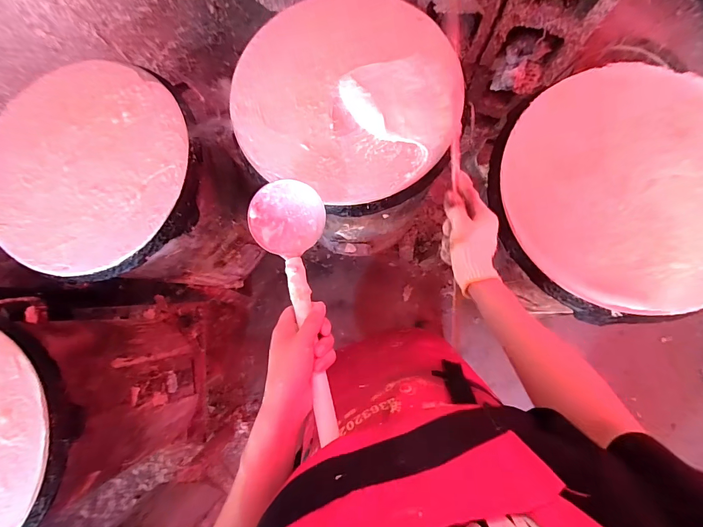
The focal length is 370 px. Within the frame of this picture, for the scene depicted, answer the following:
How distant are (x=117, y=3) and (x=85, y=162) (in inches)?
27.93

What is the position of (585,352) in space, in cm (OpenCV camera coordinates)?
(88.5, 33.8, 146.7)

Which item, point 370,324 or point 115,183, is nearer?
point 115,183

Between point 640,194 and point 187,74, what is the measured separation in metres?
1.455

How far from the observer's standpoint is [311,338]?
0.393 m

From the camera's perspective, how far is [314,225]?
1.592 ft

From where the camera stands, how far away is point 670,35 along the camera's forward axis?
143.0cm

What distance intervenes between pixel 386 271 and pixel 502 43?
0.790 metres

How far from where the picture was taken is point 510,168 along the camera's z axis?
1.924ft

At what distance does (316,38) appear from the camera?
24.40 inches

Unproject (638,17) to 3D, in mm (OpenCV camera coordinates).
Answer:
(1069, -924, 1427)

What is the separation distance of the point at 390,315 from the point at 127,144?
40.81 inches

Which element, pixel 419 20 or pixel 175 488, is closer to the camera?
pixel 419 20

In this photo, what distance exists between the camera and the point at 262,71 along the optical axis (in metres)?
0.625

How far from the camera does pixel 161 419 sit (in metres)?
0.859

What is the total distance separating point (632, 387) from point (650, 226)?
1.166 m

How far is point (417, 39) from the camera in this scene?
2.018ft

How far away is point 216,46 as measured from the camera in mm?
1341

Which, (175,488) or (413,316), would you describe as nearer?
(175,488)

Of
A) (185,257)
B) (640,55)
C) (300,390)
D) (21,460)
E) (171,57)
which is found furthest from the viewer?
(171,57)

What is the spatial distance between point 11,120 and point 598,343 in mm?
1827

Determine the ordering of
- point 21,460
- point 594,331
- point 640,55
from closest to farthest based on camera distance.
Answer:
point 21,460
point 640,55
point 594,331

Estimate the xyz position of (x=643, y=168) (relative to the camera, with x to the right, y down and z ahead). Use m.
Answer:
(0.433, -0.142, 0.572)
